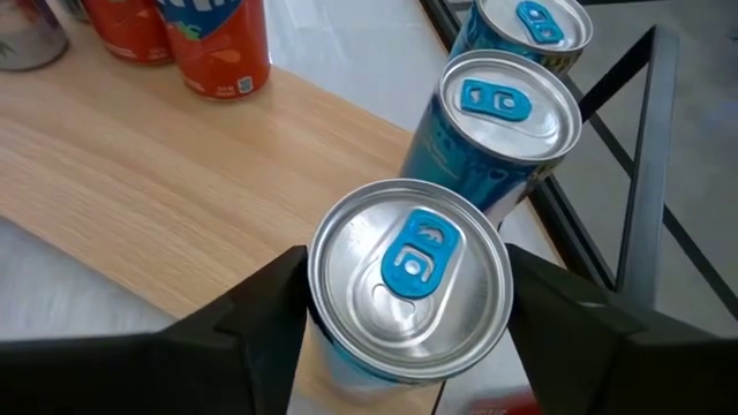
The z-distance from the camera to pixel (280, 44) is 38.8 cm.
distance from pixel (292, 65) to pixel (558, 70) is roughly 27.9 cm
In this image, the depth of pixel (35, 302) is roughly 24.1 cm.
In camera coordinates, pixel (626, 23) has a depth of 212.3 cm.
